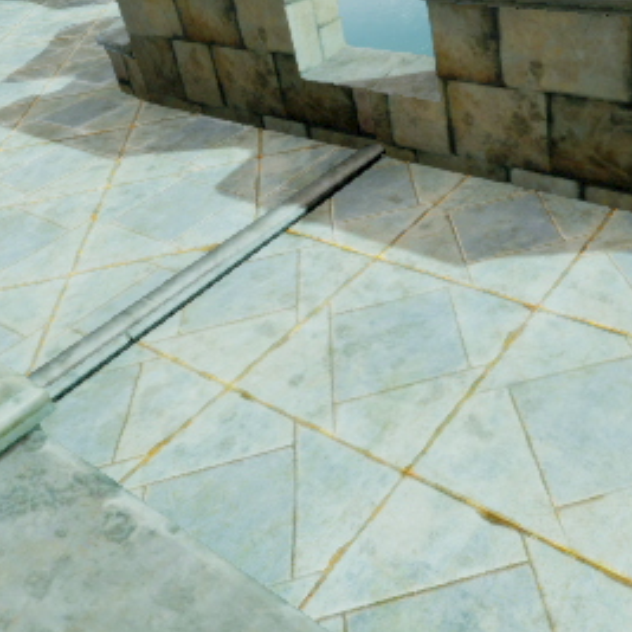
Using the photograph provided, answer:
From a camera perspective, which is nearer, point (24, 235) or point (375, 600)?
point (375, 600)

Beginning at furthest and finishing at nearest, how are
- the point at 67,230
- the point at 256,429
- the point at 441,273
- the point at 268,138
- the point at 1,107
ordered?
1. the point at 1,107
2. the point at 268,138
3. the point at 67,230
4. the point at 441,273
5. the point at 256,429

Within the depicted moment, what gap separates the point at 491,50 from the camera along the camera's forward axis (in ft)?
15.0

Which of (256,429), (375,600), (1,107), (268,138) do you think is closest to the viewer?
(375,600)

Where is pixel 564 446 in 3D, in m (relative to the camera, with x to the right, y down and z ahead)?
(1.11, 0.56, 3.40)

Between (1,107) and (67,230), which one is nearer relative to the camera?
(67,230)

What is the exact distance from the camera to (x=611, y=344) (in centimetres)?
378

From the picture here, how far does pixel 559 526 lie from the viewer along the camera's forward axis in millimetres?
3124

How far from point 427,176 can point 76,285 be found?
2469mm

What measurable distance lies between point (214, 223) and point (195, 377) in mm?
1595

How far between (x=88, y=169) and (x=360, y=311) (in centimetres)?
344

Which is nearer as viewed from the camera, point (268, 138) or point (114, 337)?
point (114, 337)

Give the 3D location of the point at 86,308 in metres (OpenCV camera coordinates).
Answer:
(-1.38, -0.10, 5.11)

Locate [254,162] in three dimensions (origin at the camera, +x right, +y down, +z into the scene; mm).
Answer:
(-492, -1284, 6283)

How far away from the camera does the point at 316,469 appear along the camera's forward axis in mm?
3669

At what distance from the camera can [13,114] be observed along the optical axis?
8300mm

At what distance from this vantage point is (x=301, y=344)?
14.3ft

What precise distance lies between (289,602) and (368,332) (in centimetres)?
150

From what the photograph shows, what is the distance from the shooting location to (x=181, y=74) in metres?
7.16

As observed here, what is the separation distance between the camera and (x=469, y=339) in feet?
13.3

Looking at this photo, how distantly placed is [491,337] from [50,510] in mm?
2135

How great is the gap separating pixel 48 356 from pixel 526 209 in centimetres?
301

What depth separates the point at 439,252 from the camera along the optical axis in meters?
4.73
